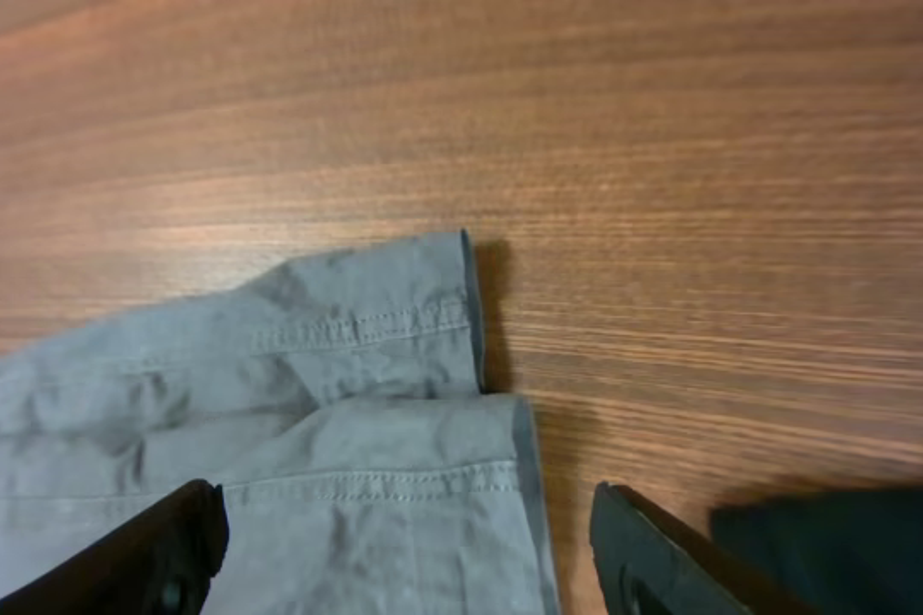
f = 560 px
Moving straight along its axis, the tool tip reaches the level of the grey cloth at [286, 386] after 12.9 cm.
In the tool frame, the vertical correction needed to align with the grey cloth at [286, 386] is 5.9 cm down.
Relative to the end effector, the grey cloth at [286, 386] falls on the left.
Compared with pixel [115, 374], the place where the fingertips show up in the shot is lower.
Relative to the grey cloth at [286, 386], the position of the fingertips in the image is lower.
